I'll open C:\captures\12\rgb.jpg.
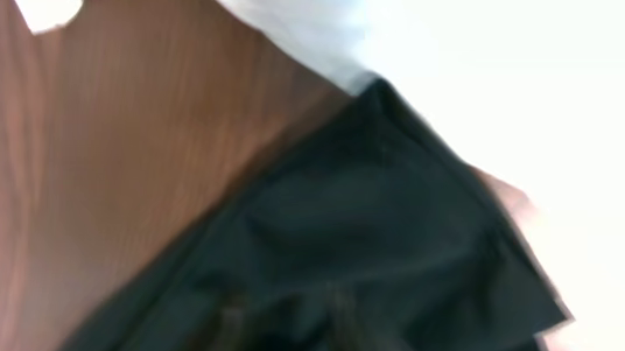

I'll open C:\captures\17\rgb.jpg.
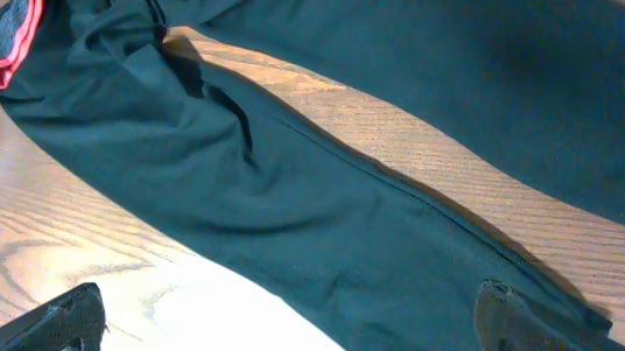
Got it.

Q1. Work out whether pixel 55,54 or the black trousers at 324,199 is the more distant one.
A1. pixel 55,54

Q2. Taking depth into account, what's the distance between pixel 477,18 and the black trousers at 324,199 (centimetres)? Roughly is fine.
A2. 18 cm

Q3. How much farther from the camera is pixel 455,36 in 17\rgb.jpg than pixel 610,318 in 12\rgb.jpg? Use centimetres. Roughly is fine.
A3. 14 cm

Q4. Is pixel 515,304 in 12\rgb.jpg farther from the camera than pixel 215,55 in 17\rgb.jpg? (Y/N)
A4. N

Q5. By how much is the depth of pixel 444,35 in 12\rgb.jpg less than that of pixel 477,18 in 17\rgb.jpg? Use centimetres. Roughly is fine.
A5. 16 cm

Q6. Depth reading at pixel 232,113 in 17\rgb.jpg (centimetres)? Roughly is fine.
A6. 34 cm

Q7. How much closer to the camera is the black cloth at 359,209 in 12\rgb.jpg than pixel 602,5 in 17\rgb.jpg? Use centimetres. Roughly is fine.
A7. 10 cm

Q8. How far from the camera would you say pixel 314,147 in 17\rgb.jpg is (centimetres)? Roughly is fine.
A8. 32 cm

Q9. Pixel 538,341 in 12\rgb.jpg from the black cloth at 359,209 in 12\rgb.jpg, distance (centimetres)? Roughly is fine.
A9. 9 cm

